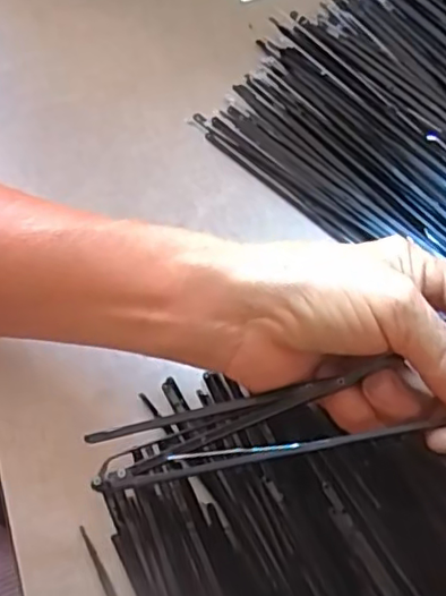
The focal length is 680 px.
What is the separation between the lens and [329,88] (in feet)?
1.22

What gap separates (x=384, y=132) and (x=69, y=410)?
0.702 ft

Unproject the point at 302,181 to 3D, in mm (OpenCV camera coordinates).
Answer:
(44, -64, 369)

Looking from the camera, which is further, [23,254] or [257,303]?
[23,254]

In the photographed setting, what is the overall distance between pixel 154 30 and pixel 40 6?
80 millimetres

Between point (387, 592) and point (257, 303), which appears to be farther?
point (387, 592)

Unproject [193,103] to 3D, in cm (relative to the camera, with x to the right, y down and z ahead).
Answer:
(-1.8, -11.5, 39.8)

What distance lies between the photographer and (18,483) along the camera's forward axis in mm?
310

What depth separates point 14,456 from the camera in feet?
1.04

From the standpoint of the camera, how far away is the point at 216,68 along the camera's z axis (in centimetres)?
40.9

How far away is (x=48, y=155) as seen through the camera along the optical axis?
39.1 centimetres

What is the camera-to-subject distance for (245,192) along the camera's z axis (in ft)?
1.24

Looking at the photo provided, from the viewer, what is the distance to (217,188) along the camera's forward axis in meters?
0.38

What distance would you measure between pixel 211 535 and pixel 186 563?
15mm

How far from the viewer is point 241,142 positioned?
0.38 meters

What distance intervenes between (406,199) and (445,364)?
0.14m

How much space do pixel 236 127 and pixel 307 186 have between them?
0.06m

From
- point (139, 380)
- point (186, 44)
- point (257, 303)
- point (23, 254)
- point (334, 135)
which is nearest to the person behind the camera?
point (257, 303)

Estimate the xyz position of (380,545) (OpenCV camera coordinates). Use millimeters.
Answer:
(63, 99, 279)

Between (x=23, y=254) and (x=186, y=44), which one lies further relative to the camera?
(x=186, y=44)

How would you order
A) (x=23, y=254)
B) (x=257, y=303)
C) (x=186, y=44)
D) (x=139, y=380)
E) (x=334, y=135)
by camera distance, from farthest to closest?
(x=186, y=44) → (x=334, y=135) → (x=139, y=380) → (x=23, y=254) → (x=257, y=303)

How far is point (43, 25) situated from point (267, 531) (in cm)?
33.9

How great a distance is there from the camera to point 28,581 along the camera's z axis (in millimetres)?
292
